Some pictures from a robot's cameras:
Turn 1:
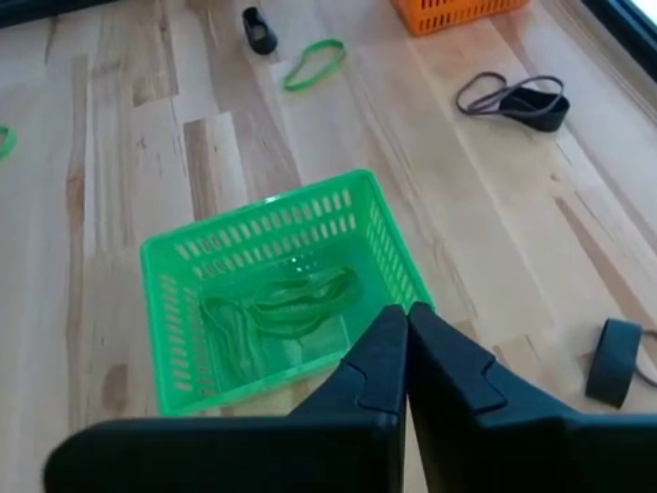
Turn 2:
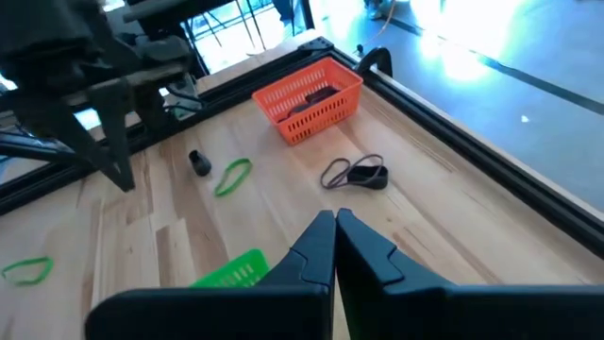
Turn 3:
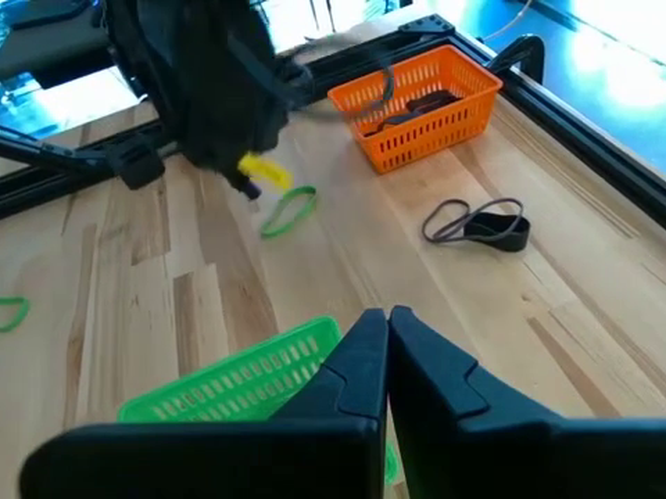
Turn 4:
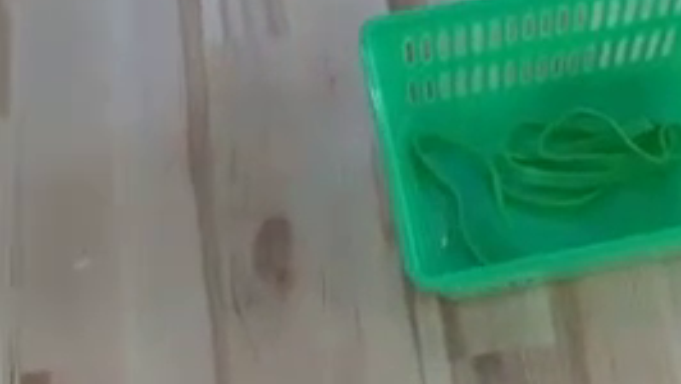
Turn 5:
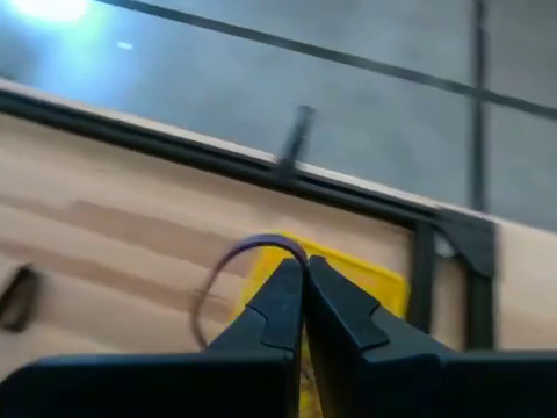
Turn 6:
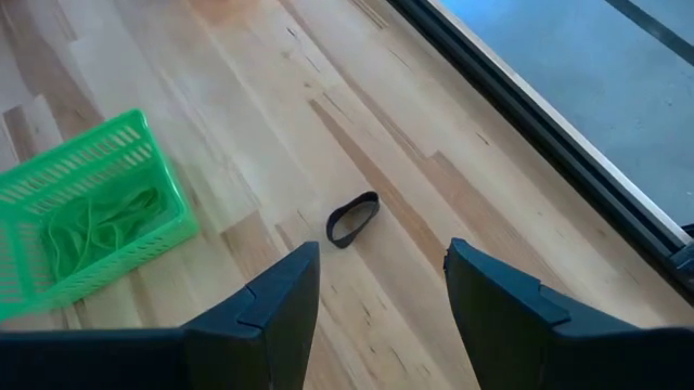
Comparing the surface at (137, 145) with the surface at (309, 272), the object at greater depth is the surface at (137, 145).
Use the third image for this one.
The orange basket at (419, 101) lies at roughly 52.1 centimetres from the camera.
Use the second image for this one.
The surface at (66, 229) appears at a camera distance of 47.8 centimetres.
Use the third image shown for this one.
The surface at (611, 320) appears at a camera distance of 31.1 centimetres.
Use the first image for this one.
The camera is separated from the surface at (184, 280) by 30.6 centimetres.
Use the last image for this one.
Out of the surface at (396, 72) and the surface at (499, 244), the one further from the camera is the surface at (396, 72).
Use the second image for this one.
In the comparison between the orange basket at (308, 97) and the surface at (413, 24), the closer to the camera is the orange basket at (308, 97).
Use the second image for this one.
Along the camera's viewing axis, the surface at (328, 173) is 42.8 centimetres out.
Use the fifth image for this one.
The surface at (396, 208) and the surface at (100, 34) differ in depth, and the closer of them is the surface at (396, 208).
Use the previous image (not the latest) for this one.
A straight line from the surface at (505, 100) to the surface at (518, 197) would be 55.7 centimetres long.
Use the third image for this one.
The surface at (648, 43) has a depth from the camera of 197.3 centimetres.
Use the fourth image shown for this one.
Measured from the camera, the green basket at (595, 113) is 35.0 centimetres away.
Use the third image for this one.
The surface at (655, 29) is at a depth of 202.6 centimetres.
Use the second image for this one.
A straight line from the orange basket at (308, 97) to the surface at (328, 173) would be 17.8 centimetres long.
